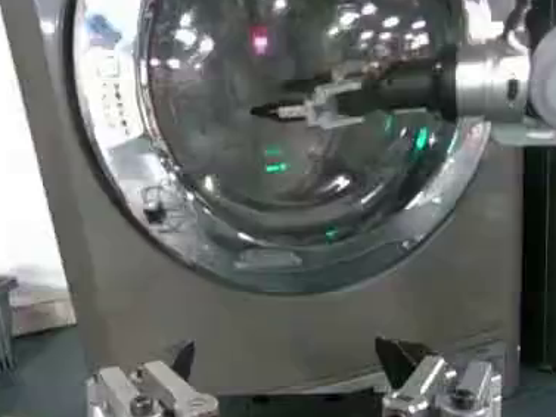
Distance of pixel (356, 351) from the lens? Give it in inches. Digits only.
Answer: 28.3
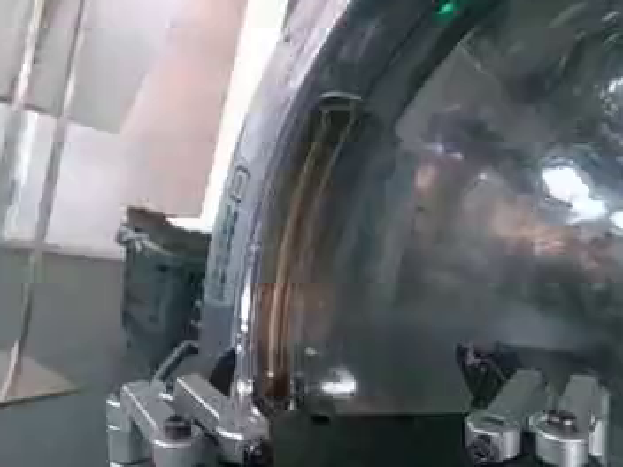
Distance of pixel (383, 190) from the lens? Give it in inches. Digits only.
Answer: 14.3
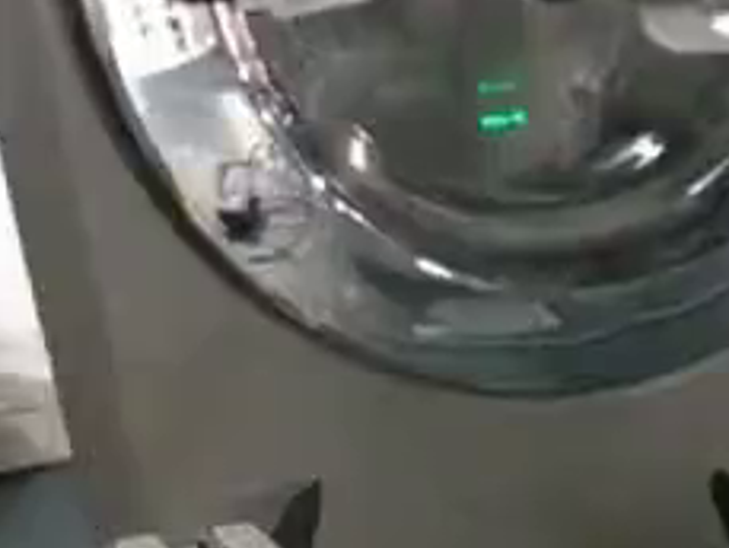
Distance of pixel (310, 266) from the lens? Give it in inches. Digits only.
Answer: 24.8
